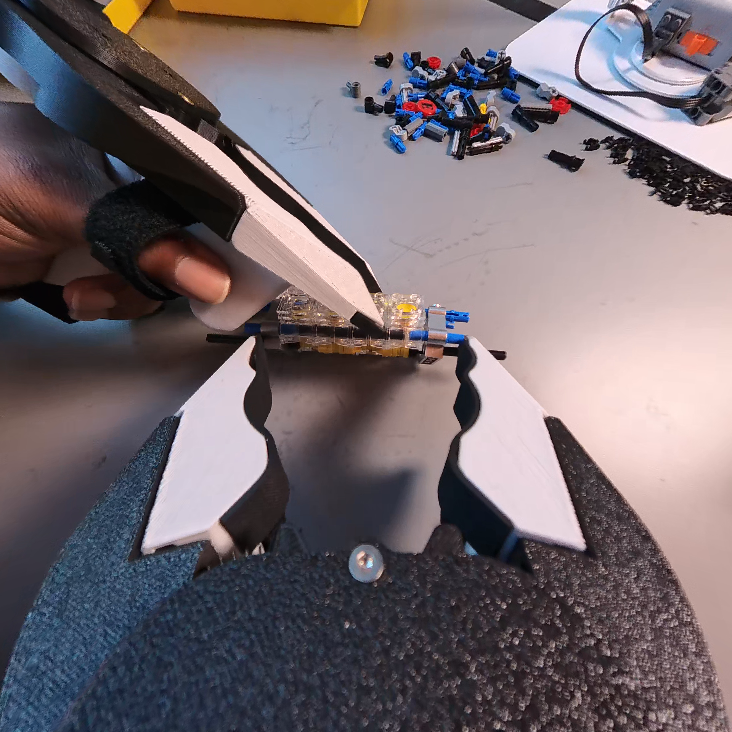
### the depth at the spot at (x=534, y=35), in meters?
Approximately 0.273 m.

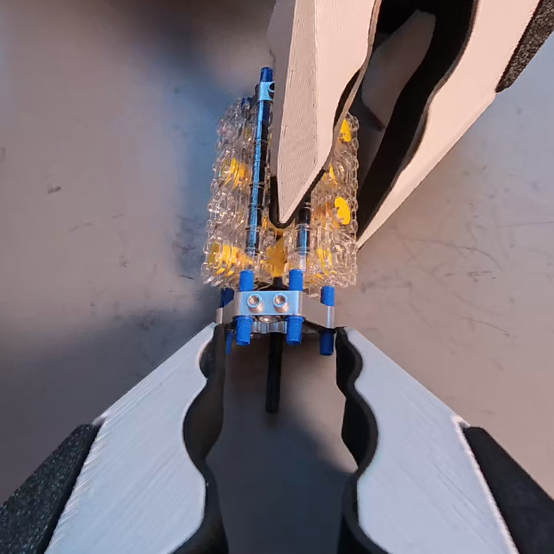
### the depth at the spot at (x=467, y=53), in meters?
Approximately 0.149 m.

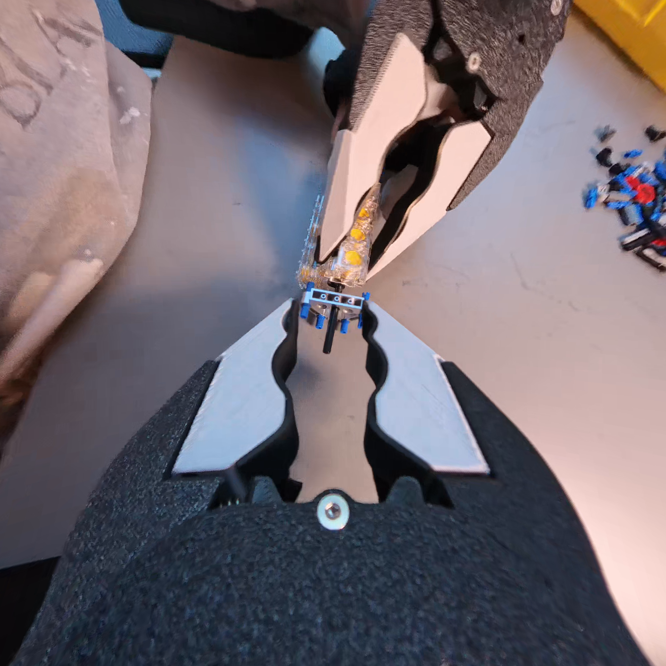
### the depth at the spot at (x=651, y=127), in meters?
Approximately 0.246 m.

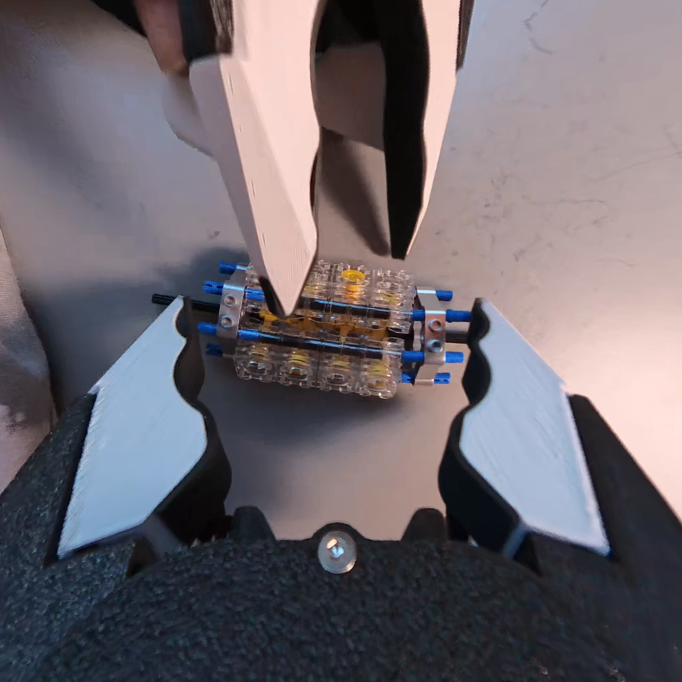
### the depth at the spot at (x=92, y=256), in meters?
Approximately 0.153 m.

